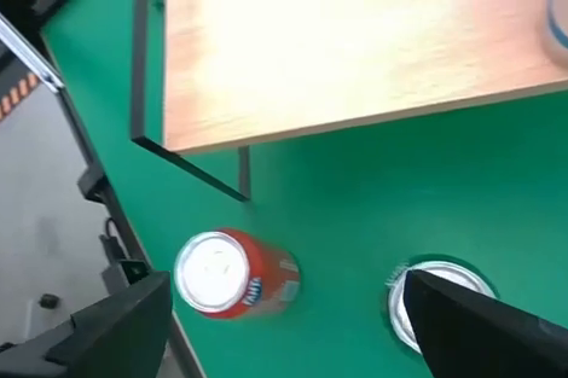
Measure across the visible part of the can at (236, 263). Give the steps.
Physical size ≈ 6.0 cm
Edges: (236, 230), (236, 317)
Apparent size = 317 - 230 = 87 px
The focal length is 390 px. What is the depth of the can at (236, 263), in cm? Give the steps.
Distance = focal length * physical size / apparent size = 390 * 6.0 / 87 = 26.9 cm
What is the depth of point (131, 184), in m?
0.461
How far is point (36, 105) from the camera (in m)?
1.774
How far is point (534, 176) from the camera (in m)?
0.311
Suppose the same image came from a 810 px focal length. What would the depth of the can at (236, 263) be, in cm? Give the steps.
Distance = focal length * physical size / apparent size = 810 * 6.0 / 87 = 55.9 cm
